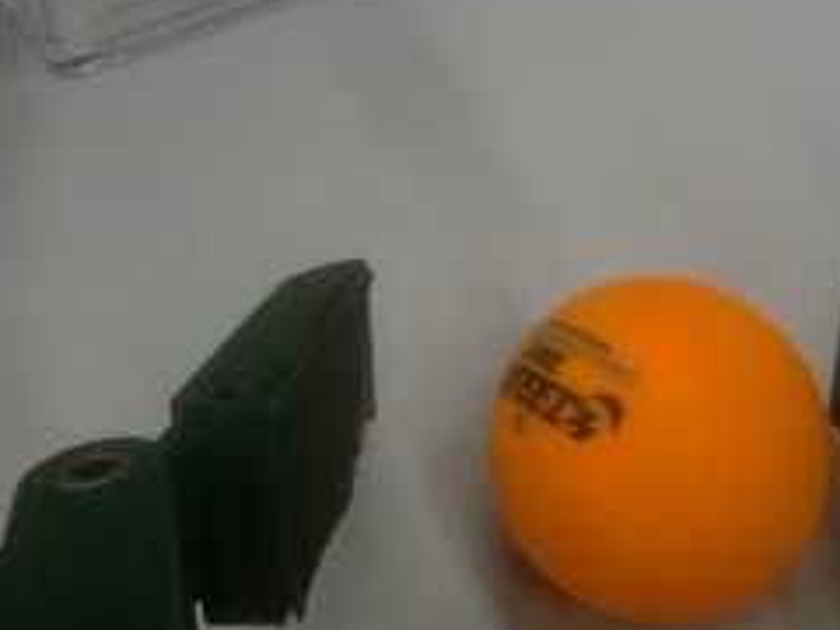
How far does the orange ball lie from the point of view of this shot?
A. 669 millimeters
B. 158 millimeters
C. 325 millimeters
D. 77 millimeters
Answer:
D.
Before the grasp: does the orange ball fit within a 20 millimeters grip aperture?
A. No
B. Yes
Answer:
A.
